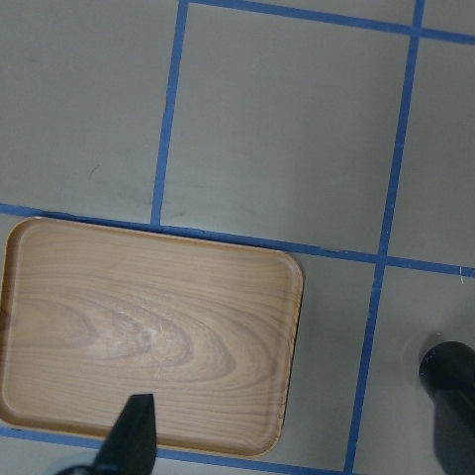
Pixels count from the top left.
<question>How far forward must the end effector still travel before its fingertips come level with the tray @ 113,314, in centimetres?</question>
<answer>32.0 centimetres in the pointing direction.</answer>
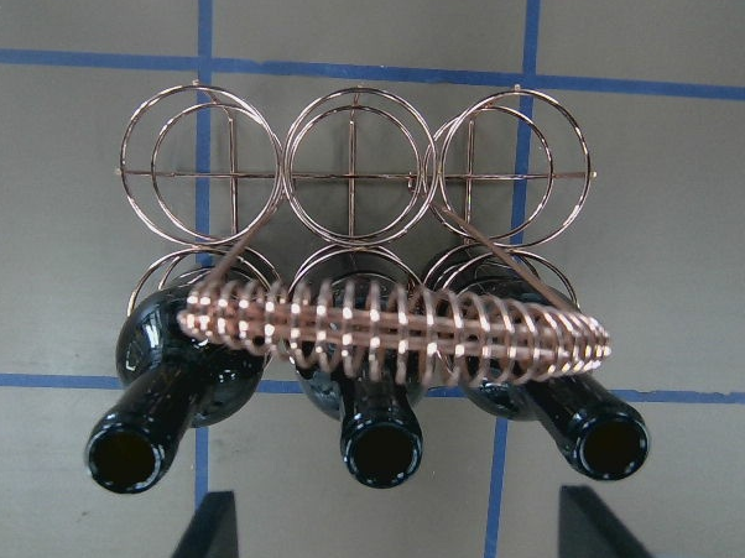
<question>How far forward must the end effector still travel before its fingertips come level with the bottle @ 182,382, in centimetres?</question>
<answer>5.6 centimetres in the pointing direction.</answer>
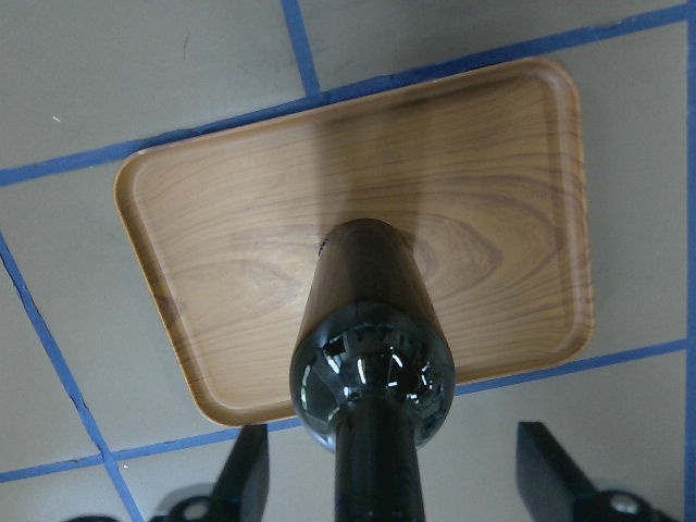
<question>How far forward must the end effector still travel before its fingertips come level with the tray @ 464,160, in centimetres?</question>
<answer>18.7 centimetres in the pointing direction.</answer>
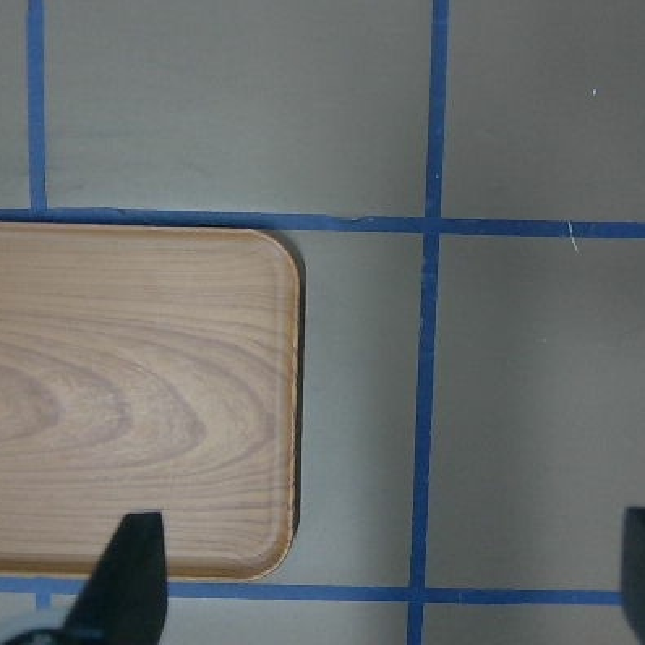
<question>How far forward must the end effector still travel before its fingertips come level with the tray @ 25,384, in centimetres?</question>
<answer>30.5 centimetres in the pointing direction.</answer>
